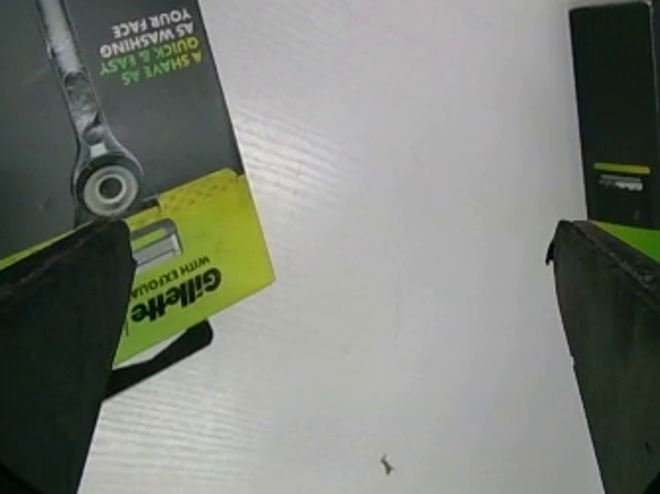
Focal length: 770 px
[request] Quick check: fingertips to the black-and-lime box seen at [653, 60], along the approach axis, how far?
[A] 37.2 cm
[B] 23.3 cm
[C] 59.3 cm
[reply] B
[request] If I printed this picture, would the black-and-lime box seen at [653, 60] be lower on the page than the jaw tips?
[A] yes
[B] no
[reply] B
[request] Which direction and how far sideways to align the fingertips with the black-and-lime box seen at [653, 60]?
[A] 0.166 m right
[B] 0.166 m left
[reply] A
